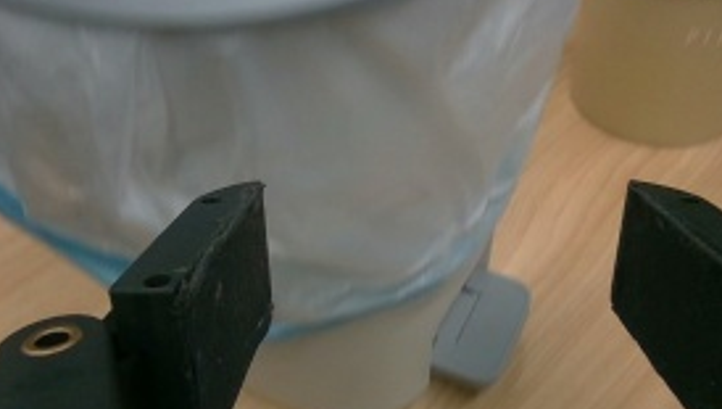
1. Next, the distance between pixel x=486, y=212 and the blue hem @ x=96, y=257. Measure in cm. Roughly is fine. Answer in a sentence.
Measured in 3D, the distance from pixel x=486, y=212 to the blue hem @ x=96, y=257 is 14 centimeters.
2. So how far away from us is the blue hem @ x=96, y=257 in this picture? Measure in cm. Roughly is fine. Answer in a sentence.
Seen from the camera, the blue hem @ x=96, y=257 lies at a depth of 20 centimeters.
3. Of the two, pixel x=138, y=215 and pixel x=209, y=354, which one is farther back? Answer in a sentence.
Of pixel x=138, y=215 and pixel x=209, y=354, the one farther from the camera is pixel x=138, y=215.
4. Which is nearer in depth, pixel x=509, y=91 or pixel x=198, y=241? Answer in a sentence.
In this photo, of pixel x=509, y=91 and pixel x=198, y=241, the one closer to the camera is pixel x=198, y=241.
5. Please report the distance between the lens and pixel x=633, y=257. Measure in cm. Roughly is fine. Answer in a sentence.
Looking through the camera, pixel x=633, y=257 is about 10 centimeters away.
